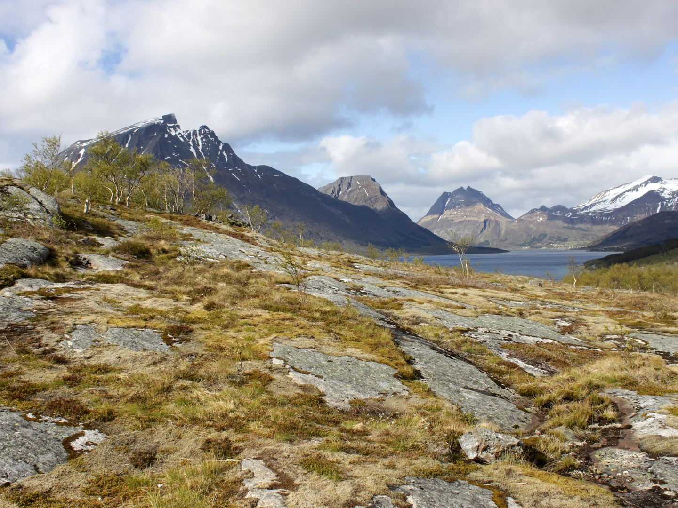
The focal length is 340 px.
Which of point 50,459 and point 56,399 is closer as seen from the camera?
point 50,459

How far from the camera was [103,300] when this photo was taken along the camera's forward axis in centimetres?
1934

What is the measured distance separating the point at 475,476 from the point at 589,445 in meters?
5.88

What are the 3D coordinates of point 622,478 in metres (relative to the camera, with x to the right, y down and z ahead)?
(7.67, 6.11, 9.44)

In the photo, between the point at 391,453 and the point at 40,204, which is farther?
the point at 40,204

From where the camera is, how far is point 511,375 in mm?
18798

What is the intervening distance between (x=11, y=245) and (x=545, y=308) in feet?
171

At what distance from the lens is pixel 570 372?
19067mm

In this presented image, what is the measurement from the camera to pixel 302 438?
941cm

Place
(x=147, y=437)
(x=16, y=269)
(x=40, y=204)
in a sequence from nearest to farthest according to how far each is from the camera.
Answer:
(x=147, y=437) < (x=16, y=269) < (x=40, y=204)

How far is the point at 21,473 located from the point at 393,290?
36.5 meters

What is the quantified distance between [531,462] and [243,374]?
32.7ft

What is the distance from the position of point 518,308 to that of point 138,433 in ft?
137

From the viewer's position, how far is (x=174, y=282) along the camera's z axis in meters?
26.5

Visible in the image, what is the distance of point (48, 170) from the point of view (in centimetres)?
6119

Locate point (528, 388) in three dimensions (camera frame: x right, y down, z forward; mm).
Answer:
(9214, 6602, 16808)

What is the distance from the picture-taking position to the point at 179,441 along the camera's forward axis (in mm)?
8426

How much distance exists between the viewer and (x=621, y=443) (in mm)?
11657

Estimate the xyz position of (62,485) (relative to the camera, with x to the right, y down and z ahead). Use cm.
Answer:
(-531, 446, 632)

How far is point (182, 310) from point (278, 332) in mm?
6368

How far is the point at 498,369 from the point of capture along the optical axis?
1951 centimetres

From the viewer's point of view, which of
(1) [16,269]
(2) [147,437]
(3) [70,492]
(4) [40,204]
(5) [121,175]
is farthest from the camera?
(5) [121,175]
